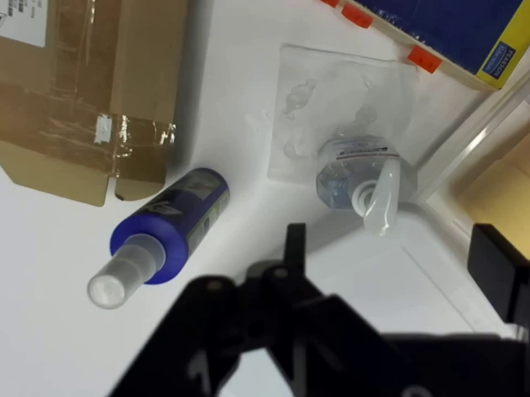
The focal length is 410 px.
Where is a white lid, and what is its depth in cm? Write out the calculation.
Position in the image: (136, 262)
Edges: (94, 303), (157, 240)
Size in the image = sqrt((157 - 94)^2 + (303 - 240)^2) = 89 px
True size ≈ 5.1 cm
Distance from the camera = focal length * true size / size in the image = 410 * 5.1 / 89 = 23.5 cm
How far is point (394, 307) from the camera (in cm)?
31.4
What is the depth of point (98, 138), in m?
0.32
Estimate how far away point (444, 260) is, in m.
0.29
